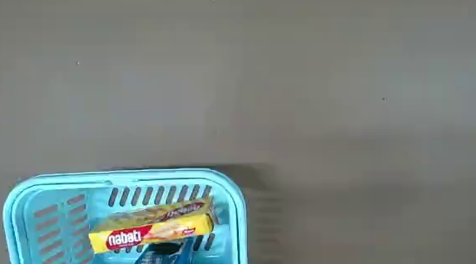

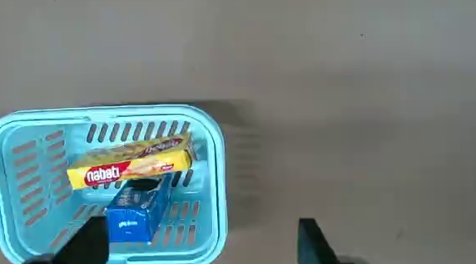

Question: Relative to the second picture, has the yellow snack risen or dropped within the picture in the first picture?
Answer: Dropped.

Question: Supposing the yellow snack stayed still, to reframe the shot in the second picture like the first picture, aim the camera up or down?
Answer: Up.

